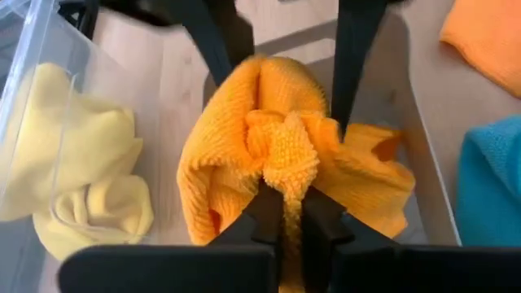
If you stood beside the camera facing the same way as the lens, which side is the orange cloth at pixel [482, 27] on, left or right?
right
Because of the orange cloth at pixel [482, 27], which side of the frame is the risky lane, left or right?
right
